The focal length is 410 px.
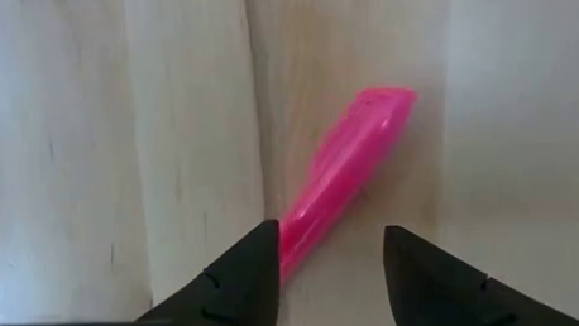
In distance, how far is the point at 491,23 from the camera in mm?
108

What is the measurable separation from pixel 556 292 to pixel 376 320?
53mm

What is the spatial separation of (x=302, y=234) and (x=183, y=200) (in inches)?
1.49

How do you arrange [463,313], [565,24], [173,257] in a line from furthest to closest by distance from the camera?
[173,257] → [565,24] → [463,313]

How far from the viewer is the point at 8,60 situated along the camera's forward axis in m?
0.124

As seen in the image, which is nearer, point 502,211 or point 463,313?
point 463,313

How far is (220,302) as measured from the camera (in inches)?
2.55

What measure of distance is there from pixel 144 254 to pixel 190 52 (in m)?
0.064

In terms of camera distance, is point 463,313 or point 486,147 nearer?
point 463,313

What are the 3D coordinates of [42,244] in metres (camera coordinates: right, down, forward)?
(-0.080, 0.026, 0.132)

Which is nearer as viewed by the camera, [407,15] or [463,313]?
[463,313]

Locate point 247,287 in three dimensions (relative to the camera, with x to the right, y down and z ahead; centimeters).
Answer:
(-0.7, 2.1, 7.0)

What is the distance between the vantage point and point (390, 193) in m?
0.118

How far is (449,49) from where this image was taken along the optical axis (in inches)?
4.33

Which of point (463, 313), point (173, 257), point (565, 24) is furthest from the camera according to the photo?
point (173, 257)

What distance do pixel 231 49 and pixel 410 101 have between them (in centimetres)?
5.1

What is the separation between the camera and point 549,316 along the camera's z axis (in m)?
0.061

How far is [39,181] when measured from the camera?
12.9 centimetres

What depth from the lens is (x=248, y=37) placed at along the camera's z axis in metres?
0.115

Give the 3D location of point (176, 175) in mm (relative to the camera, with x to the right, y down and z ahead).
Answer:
(-34, 4, 124)

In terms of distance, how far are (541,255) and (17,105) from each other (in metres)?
0.162

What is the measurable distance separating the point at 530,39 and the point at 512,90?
0.045ft

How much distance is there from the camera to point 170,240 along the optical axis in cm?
12.7
